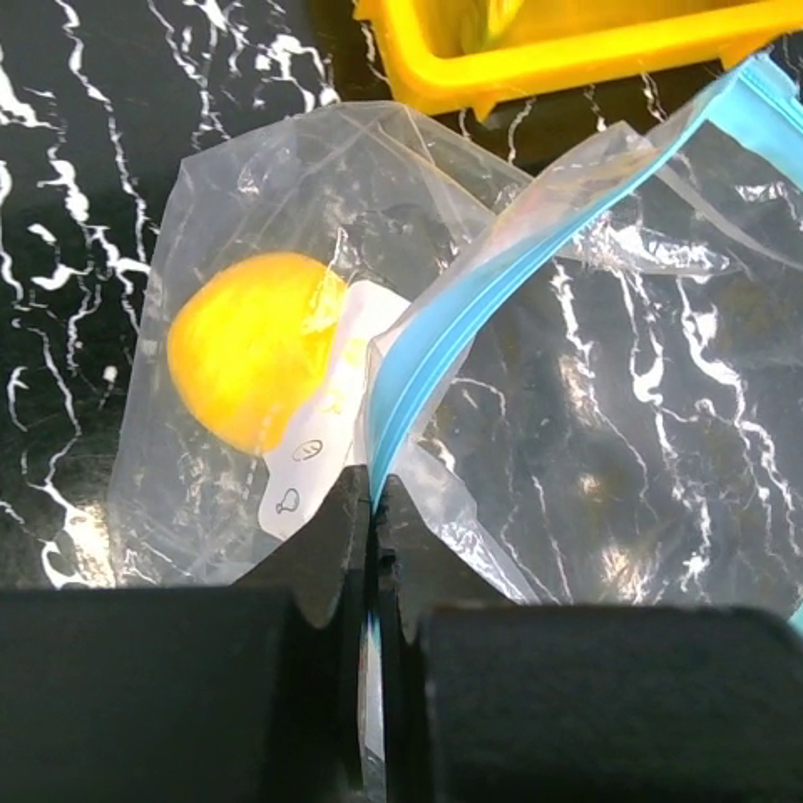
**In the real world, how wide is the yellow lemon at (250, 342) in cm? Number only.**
6.4

